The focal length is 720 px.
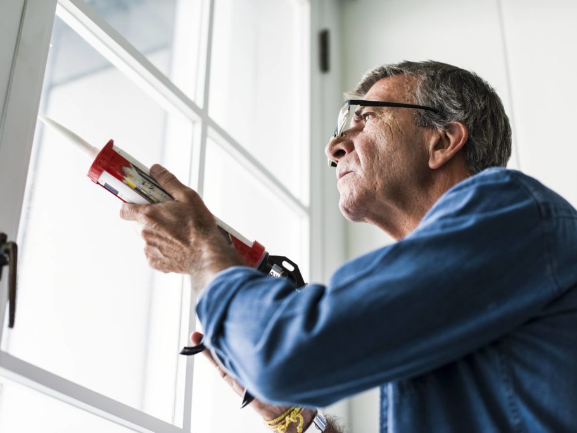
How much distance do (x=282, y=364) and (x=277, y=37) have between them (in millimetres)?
1496

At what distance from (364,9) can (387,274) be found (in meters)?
1.77

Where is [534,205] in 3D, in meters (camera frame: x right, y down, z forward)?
(0.30, -0.01, 0.89)

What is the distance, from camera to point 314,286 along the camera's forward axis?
89 centimetres

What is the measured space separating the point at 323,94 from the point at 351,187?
1004 millimetres

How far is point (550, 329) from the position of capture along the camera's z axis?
890 mm

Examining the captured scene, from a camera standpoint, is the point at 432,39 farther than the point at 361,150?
Yes

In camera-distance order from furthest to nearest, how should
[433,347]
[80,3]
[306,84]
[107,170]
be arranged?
[306,84] → [80,3] → [107,170] → [433,347]

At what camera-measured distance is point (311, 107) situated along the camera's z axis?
2165mm

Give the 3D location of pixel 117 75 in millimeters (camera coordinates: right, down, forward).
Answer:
(-337, -277, 1423)

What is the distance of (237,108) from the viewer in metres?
1.84

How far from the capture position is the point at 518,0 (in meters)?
2.14

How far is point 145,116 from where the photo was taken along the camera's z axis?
1494 mm

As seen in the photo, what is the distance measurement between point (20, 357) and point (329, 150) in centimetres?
65

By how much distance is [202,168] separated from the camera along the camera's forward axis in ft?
4.96

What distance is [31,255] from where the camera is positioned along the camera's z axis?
3.77 ft

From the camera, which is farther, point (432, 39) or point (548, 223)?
point (432, 39)

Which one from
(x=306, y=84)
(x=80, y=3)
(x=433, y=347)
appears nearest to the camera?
(x=433, y=347)

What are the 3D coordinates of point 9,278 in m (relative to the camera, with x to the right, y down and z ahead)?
(-0.36, 0.08, 0.93)

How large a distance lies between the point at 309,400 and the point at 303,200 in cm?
123

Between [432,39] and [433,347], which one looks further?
[432,39]

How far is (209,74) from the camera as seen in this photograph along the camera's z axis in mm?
1639

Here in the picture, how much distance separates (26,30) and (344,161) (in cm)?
59
